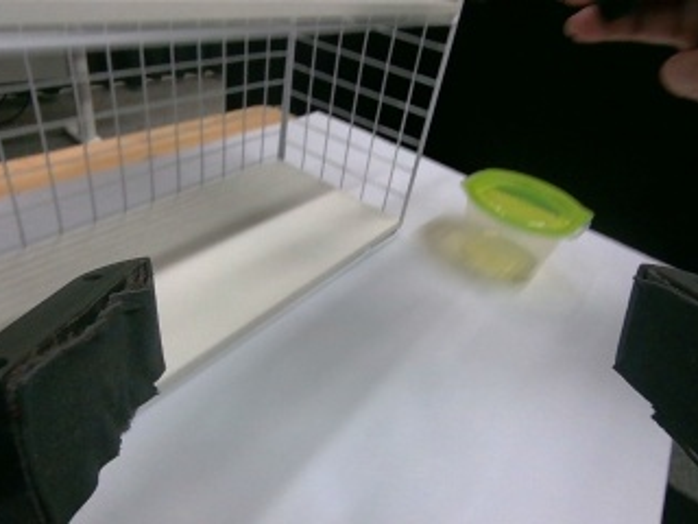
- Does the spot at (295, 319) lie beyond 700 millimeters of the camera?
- no
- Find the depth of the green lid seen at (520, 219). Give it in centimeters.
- 38.5 centimeters from the camera.
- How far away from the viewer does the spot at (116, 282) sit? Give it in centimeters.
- 7.9 centimeters from the camera.
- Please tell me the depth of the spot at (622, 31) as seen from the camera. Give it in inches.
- Roughly 9.4 inches.
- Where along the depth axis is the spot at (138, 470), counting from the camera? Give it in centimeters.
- Looks like 22.8 centimeters.
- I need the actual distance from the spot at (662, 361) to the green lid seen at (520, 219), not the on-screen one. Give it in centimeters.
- They're about 31.7 centimeters apart.
